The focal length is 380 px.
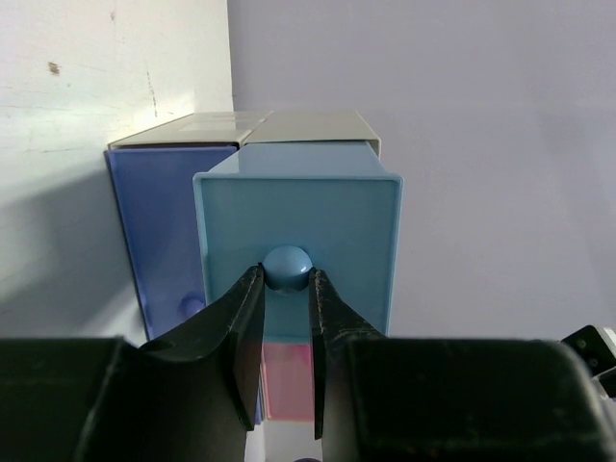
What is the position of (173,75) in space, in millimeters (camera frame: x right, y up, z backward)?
(-111, 138, -327)

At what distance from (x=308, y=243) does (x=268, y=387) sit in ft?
0.61

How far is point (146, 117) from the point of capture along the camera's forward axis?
0.28 metres

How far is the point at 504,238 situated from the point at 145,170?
60.7cm

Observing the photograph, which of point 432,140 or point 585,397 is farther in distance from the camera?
point 432,140

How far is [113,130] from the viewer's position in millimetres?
230

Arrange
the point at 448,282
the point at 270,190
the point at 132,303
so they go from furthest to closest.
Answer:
the point at 448,282
the point at 132,303
the point at 270,190

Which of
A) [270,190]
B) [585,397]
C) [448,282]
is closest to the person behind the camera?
[585,397]

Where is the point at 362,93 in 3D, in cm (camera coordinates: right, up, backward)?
(9.5, 21.9, -58.5)

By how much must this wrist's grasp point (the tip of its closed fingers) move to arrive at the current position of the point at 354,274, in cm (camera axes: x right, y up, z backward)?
(2.7, 0.0, -0.5)

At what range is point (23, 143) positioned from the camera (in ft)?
0.53

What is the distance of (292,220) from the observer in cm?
14.8

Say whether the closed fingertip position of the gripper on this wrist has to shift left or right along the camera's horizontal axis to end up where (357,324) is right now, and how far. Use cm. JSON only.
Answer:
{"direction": "right", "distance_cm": 1.9}

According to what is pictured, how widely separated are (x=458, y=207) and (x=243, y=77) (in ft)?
1.33

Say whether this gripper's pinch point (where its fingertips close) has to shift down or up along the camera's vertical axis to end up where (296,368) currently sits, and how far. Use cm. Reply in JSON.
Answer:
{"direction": "down", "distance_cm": 8.4}

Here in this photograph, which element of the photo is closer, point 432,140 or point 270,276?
point 270,276

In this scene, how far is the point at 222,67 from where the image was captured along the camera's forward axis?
19.51 inches

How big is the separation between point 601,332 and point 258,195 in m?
0.37

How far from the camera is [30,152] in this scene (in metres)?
0.16

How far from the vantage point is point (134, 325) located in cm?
25.3

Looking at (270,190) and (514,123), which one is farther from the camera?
(514,123)

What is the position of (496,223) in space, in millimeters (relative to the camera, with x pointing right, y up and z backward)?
(330, 18, -634)

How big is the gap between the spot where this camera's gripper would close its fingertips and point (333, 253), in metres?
0.02

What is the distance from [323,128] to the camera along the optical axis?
26.7cm

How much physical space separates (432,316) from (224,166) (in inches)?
24.75

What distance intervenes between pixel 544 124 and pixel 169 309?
612 mm

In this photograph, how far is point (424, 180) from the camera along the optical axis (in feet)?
2.04
